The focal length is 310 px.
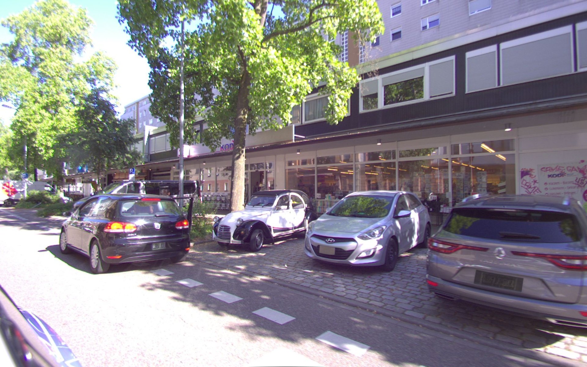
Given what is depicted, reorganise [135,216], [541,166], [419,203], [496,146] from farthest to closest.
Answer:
[496,146]
[541,166]
[419,203]
[135,216]

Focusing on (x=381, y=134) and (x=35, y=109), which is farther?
(x=35, y=109)

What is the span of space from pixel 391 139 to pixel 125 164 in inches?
735

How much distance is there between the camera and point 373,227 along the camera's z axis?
220 inches

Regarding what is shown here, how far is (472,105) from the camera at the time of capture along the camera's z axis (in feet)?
38.0

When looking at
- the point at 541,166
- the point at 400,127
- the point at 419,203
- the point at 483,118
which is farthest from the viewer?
the point at 400,127

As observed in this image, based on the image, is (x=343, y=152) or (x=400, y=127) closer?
(x=400, y=127)

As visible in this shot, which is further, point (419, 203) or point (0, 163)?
point (0, 163)

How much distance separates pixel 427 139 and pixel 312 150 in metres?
5.68

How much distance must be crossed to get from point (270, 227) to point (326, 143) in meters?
6.96

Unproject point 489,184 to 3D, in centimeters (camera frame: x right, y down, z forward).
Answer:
(734, 7, 1118)

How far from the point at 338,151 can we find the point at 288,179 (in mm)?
4000

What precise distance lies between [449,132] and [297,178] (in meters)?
10.0

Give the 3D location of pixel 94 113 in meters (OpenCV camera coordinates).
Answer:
(-13.45, -4.59, 21.05)

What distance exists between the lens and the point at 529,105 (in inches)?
409

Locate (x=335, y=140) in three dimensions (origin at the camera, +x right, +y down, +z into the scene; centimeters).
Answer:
(202, -177, 1323)

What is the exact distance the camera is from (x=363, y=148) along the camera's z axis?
1453 centimetres

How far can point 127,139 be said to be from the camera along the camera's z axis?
20422 millimetres

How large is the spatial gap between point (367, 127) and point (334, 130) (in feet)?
6.10

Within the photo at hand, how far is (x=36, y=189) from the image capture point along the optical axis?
3201 centimetres

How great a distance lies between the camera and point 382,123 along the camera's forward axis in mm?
13947

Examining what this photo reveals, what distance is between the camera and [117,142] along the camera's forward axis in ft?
67.3

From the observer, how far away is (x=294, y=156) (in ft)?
57.2
